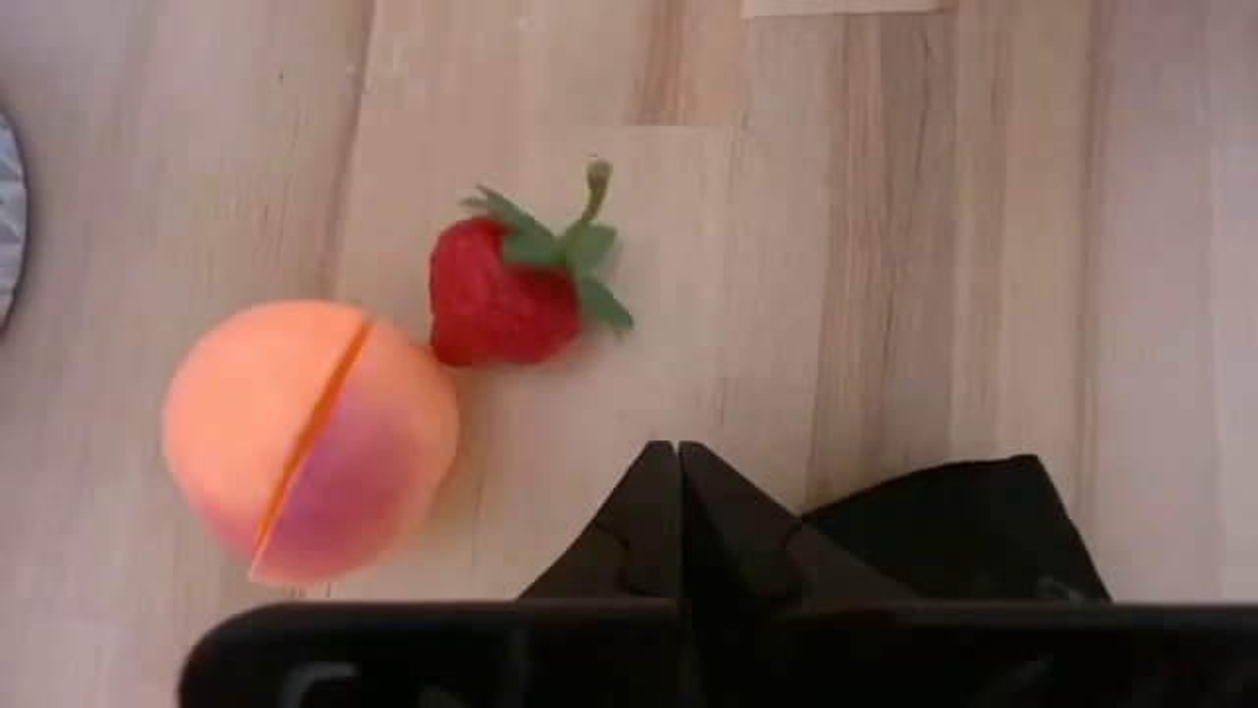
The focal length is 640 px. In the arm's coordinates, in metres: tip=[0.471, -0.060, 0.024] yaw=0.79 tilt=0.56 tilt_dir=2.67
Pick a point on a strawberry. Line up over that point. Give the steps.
Strawberry: at (517, 294)
Spot straight below the gripper: (698, 467)
Offset right in the image ≈ -0.032 m
Offset up in the image ≈ 0.033 m
Image right, in the arm's axes = (cos(yaw), sin(yaw)) = (cos(0.79), sin(0.79)) = (0.704, 0.710)
Image up, in the arm's axes = (-sin(yaw), cos(yaw)) = (-0.710, 0.704)
Move = offset right * image right + offset up * image up = -0.032 * (0.704, 0.710) + 0.033 * (-0.710, 0.704) = (-0.046, 0.001) m
Goal = tip + move = (0.471, -0.060) + (-0.046, 0.001) = (0.425, -0.059) m
Distance to move = sqrt((-0.046)^2 + 0.001^2) = 0.046 m
Lined up already (within 0.02 m)? 0.046 >= 0.02, so no
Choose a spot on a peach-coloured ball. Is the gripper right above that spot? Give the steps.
Peach-coloured ball: at (311, 410)
Spot straight below the gripper: (698, 467)
Offset right in the image ≈ -0.057 m
Offset up in the image ≈ 0.009 m
Image right, in the arm's axes = (cos(yaw), sin(yaw)) = (cos(0.79), sin(0.79)) = (0.704, 0.710)
Image up, in the arm's axes = (-sin(yaw), cos(yaw)) = (-0.710, 0.704)
Move = offset right * image right + offset up * image up = -0.057 * (0.704, 0.710) + 0.009 * (-0.710, 0.704) = (-0.047, -0.034) m
Goal = tip + move = (0.471, -0.060) + (-0.047, -0.034) = (0.424, -0.094) m
Distance to move = sqrt((-0.047)^2 + (-0.034)^2) = 0.058 m
Lined up (within 0.02 m)? 0.058 >= 0.02, so no
